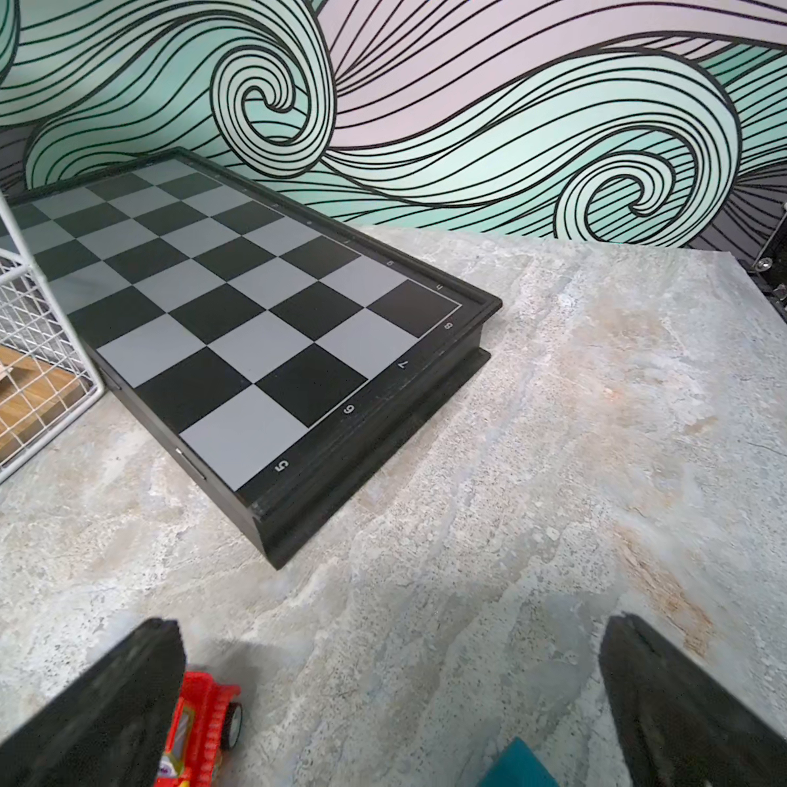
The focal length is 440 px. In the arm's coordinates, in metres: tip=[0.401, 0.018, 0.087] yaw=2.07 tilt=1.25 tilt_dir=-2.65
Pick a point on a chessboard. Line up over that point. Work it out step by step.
Chessboard: pixel (232, 319)
Going straight down, the gripper lands at: (375, 732)
Offset right in the image ≈ -0.086 m
Offset up in the image ≈ 0.180 m
Image right, in the arm's axes = (cos(yaw), sin(yaw)) = (cos(2.07), sin(2.07)) = (-0.479, 0.878)
Image up, in the arm's axes = (-sin(yaw), cos(yaw)) = (-0.878, -0.479)
Move = offset right × image right + offset up × image up = -0.086 × (-0.479, 0.878) + 0.180 × (-0.878, -0.479) = (-0.117, -0.162) m
New position = tip + move = (0.401, 0.018) + (-0.117, -0.162) = (0.284, -0.144) m
Distance to move = √((-0.117)² + (-0.162)²) = 0.200 m
Lined up before moving (within 0.02 m)? 0.200 ≥ 0.02, so no
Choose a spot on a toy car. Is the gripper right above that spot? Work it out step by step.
Toy car: pixel (206, 723)
Going straight down, the gripper lands at: (375, 732)
Offset right in the image ≈ -0.057 m
Offset up in the image ≈ -0.002 m
Image right, in the arm's axes = (cos(yaw), sin(yaw)) = (cos(2.07), sin(2.07)) = (-0.479, 0.878)
Image up, in the arm's axes = (-sin(yaw), cos(yaw)) = (-0.878, -0.479)
Move = offset right × image right + offset up × image up = -0.057 × (-0.479, 0.878) + (-0.002) × (-0.878, -0.479) = (0.029, -0.049) m
New position = tip + move = (0.401, 0.018) + (0.029, -0.049) = (0.430, -0.031) m
Distance to move = √(0.029² + (-0.049)²) = 0.057 m
Lined up (within 0.02 m)? 0.057 ≥ 0.02, so no
